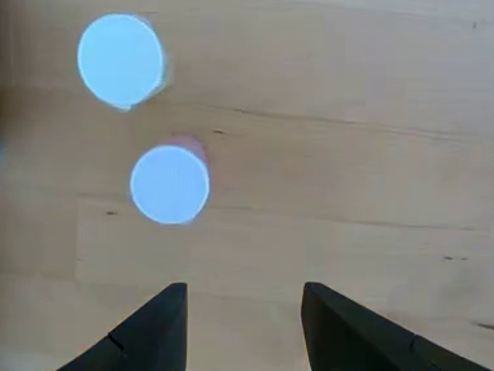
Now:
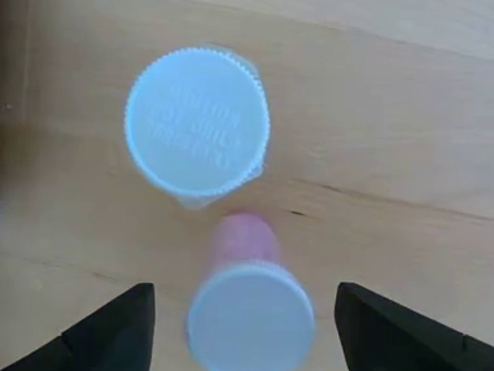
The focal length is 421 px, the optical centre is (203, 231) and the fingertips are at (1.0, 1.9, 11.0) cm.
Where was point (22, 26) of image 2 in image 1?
[4, 12]
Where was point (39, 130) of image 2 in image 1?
[23, 88]
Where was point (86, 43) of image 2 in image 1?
[48, 20]
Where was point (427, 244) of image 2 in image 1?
[315, 147]
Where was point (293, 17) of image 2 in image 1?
out of view
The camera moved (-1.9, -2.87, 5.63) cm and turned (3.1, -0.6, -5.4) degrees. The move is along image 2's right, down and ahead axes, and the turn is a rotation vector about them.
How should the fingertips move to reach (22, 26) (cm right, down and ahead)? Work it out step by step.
Same point in image 1: (4, 12)
Lens distortion: small, but the point shifts too little to triangulate reliably
Estimated depth ≈ 13.1 cm
Right of the camera = (x - centre x) · depth / focal length = (22 - 203) · 13.1 / 421 = -5.6 cm
Down from the camera = (y - centre y) · depth / focal length = (26 - 231) · 13.1 / 421 = -6.4 cm
Offset = (right, down, depth) - fingertips = (-5.6, -6.4, 13.1) - (1.0, 1.9, 11.0) = (-6.6, -8.3, 2.1) cm
Between the fingers? no
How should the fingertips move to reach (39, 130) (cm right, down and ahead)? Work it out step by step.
Same point in image 1: (23, 88)
Lens distortion: small
Without the rotation = (23, 88) rotated by (-3.1, 0.6, 5.4) degrees = (44, 98)
Disparity in y = 98 - 130 = -32 px
Pixels from centre = 98 - 231 = -133 px
Depth = (focal length · move down - pixels from centre · move ahead) / disparity = (421 · (-2.87) - (-133) · 5.63) / (-32) = (-1208.27 - (-748.79)) / (-32) = -459.48 / (-32) = 14.4 cm
Right of the camera = (x - centre x) · depth / focal length = (39 - 203) · 14.4 / 421 = -5.6 cm
Down from the camera = (y - centre y) · depth / focal length = (130 - 231) · 14.4 / 421 = -3.5 cm
Offset = (right, down, depth) - fingertips = (-5.6, -3.5, 14.4) - (1.0, 1.9, 11.0) = (-6.6, -5.4, 3.4) cm
Between the fingers? no
